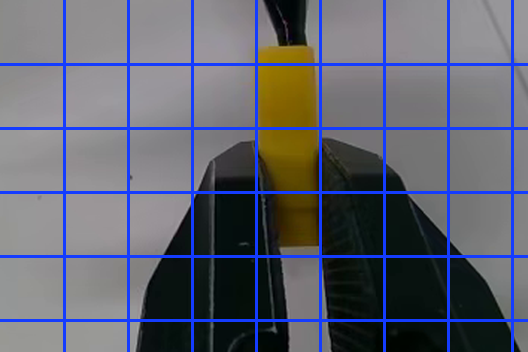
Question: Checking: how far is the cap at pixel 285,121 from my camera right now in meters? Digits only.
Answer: 0.093

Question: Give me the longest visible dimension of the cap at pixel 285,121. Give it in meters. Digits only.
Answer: 0.032

